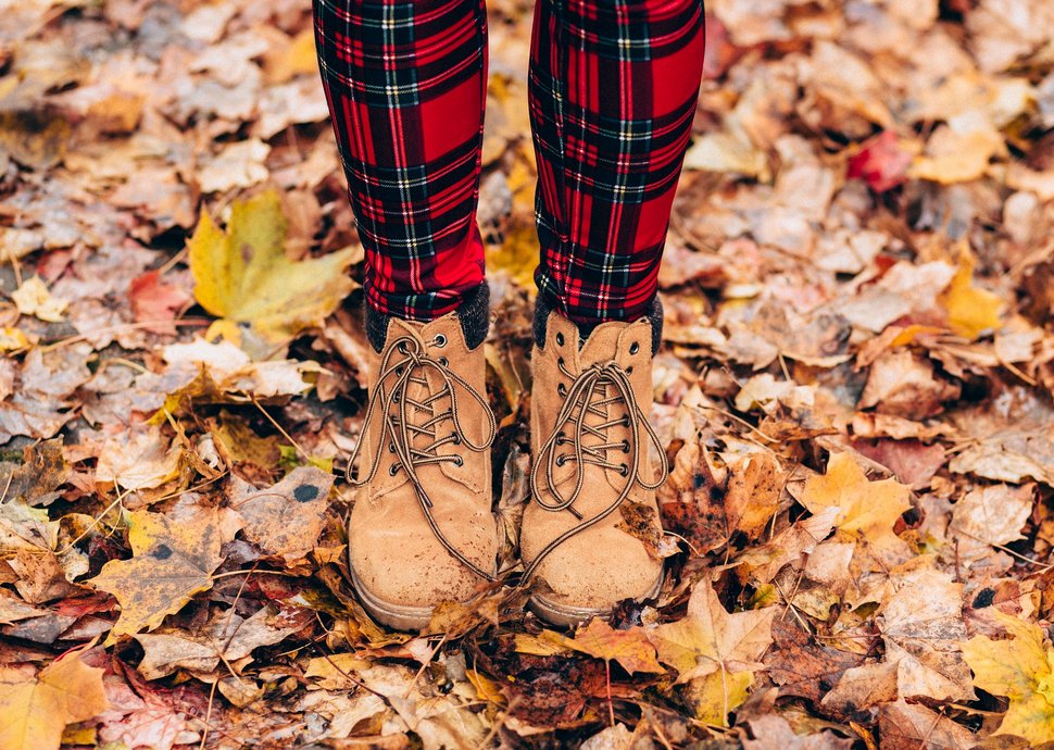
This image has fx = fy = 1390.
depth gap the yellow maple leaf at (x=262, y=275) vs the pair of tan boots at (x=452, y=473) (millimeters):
253
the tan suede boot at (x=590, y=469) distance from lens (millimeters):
1075
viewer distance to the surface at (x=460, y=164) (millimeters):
996
